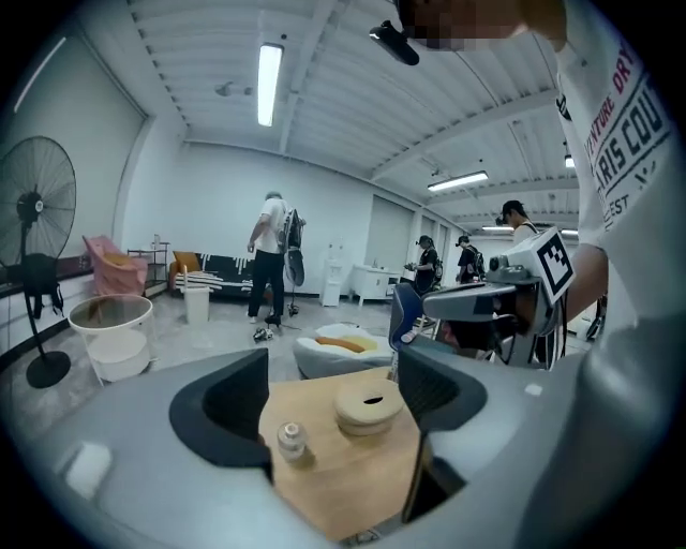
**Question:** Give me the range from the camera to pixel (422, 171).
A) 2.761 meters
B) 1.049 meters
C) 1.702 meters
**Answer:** A)

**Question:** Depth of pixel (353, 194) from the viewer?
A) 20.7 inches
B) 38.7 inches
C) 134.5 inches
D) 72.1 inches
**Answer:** C)

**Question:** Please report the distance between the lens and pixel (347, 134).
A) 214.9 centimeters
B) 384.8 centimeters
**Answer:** A)

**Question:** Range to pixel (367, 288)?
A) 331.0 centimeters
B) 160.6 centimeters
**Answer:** A)

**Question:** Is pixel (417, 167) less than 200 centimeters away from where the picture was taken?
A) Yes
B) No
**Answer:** B)

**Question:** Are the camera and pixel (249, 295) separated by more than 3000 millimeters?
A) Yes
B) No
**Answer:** B)

